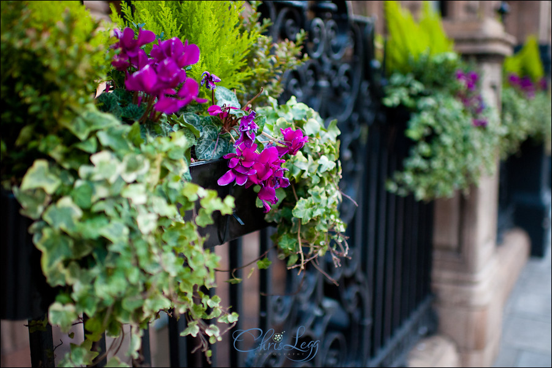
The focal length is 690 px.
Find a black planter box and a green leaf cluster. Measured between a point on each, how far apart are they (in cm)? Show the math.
Black planter box: pixel (241, 211), depth ≈ 136.0 cm
Green leaf cluster: pixel (308, 186), depth ≈ 139.4 cm
Offset in the image plane ≈ 14.0 cm
Depth offset = 139.4 - 136.0 = 3.4 cm
Distance = √(offset in the image plane² + depth offset²) = √(14.0² + 3.4²) = 14.4 cm
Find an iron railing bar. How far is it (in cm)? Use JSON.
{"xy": [372, 221], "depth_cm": 248.1}
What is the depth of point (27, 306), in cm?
106.3
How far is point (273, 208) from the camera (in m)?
1.404
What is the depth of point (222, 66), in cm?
135.6
